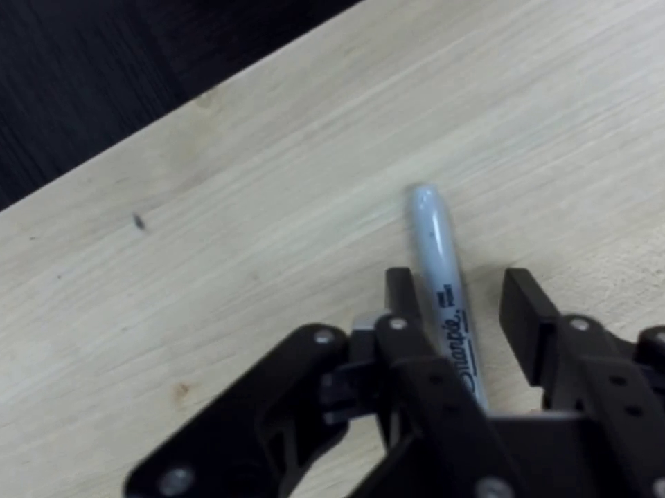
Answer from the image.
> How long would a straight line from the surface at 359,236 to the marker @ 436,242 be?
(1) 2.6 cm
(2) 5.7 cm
(1) 2.6 cm
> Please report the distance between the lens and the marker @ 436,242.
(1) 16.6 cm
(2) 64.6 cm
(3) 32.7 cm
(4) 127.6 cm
(1) 16.6 cm
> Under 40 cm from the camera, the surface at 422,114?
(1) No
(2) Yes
(2) Yes
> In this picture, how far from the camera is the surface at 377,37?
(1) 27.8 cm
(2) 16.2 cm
(2) 16.2 cm
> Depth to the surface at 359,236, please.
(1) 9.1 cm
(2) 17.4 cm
(2) 17.4 cm
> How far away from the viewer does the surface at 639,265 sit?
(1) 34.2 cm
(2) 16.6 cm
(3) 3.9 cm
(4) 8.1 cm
(2) 16.6 cm
